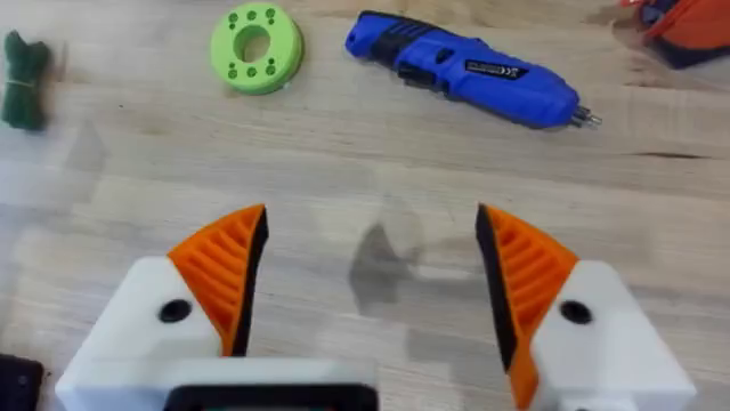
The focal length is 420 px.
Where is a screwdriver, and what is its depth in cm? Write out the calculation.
Location: (468, 74)
Edge pixels: (351, 28), (590, 114)
Size in pixels = √((590 - 351)² + (114 - 28)²) = 254 px
True size ≈ 22.1 cm
Distance = focal length × true size / size in pixels = 420 × 22.1 / 254 = 36.5 cm
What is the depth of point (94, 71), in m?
0.45
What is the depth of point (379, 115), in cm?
39.5
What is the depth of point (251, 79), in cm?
39.4
